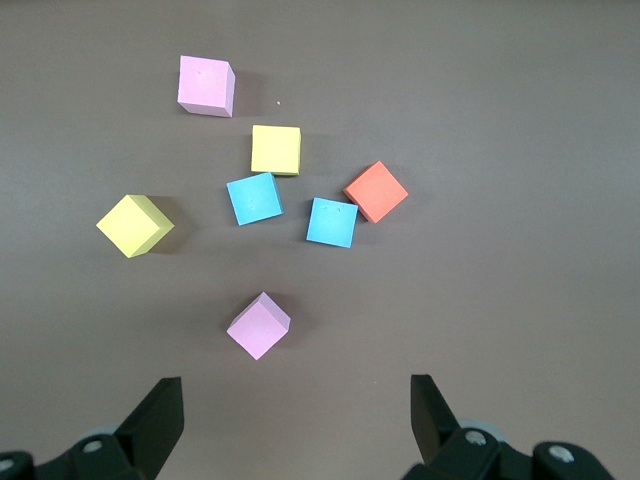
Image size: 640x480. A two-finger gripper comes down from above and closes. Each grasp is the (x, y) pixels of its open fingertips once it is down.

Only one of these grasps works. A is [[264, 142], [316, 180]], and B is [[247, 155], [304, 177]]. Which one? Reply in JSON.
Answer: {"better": "B", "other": "finger_hits_object"}

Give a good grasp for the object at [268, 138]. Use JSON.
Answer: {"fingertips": [[249, 163], [283, 183]]}

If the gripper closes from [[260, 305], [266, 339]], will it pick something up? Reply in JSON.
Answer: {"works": false, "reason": "too_narrow"}

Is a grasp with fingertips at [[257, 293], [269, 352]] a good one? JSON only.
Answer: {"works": true}

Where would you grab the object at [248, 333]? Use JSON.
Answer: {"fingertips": [[240, 305], [280, 343]]}

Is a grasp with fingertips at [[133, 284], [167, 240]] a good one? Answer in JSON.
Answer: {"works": false, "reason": "finger_hits_object"}

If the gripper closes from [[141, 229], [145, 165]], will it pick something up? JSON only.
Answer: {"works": false, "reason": "finger_hits_object"}

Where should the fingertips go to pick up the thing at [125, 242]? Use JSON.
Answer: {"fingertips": [[140, 257], [142, 193]]}

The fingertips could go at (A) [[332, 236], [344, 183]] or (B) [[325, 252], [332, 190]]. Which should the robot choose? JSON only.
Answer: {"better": "B", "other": "finger_hits_object"}

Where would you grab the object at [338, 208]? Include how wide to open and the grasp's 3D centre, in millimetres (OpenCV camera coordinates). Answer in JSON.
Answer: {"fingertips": [[303, 216], [358, 226]], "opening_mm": 80, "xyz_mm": [12, -28, 553]}

